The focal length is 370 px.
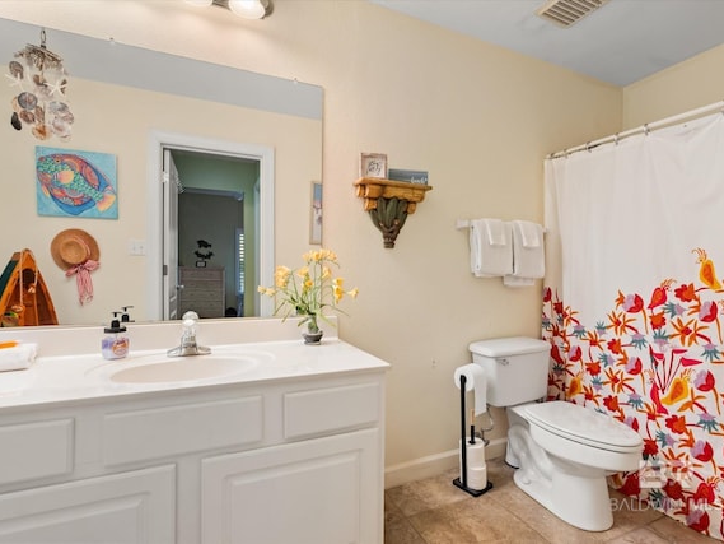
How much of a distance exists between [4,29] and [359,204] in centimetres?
138

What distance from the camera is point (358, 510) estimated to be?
3.98 feet

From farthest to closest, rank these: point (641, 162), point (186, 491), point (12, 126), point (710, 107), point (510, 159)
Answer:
point (510, 159), point (641, 162), point (710, 107), point (12, 126), point (186, 491)

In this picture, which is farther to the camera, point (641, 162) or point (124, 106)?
point (641, 162)

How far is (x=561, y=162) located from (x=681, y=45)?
0.85 m

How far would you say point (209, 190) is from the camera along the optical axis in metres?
1.48

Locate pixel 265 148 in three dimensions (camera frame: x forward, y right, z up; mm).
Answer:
(1572, -411, 524)

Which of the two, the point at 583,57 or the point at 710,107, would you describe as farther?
the point at 583,57

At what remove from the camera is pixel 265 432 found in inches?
42.7

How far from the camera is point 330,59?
1703mm

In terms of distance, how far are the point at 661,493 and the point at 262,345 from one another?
1942mm

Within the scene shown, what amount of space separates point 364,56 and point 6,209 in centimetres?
155

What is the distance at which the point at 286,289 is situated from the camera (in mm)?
1583

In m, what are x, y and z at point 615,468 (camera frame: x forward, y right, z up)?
(1.48, 1.01, -0.78)

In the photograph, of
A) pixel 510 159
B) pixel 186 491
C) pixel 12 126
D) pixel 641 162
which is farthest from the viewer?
pixel 510 159

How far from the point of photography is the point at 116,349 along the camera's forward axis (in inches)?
49.0

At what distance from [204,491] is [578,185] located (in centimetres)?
226

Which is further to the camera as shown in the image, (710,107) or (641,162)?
(641,162)

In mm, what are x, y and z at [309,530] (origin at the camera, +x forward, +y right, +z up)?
(1139, -161, -795)

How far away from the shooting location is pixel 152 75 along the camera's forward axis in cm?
138

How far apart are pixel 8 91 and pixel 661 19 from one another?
9.21 ft

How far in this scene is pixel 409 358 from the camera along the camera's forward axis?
1906 millimetres

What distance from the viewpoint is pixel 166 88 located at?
1.40m
